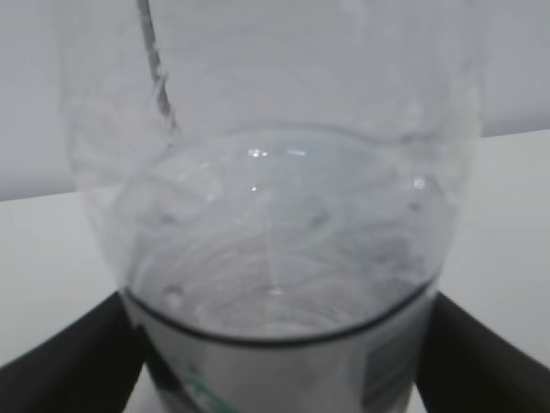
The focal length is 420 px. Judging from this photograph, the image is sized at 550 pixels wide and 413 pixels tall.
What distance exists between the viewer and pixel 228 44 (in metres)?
0.30

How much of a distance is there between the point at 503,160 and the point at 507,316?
0.17 metres

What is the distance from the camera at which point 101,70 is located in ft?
0.99

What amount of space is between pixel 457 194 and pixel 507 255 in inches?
2.59

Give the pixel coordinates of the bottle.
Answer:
[275,345]

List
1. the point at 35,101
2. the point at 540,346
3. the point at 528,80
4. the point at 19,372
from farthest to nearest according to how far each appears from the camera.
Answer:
the point at 528,80 > the point at 35,101 > the point at 540,346 > the point at 19,372

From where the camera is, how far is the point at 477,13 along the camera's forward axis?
0.32 meters

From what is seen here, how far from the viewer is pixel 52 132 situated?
320mm

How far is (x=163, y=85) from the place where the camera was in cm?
31.3

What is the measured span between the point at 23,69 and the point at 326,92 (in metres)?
0.22

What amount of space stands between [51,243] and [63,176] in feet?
0.28

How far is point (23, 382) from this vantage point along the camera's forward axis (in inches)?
2.81

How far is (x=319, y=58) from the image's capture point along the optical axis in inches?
12.63

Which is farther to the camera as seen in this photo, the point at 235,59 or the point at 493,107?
the point at 493,107

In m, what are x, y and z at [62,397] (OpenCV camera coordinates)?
(-0.037, 0.036, 0.075)

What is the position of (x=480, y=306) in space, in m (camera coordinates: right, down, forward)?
(0.103, 0.057, 0.213)

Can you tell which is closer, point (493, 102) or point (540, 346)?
point (540, 346)

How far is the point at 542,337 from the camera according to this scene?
19.6 cm
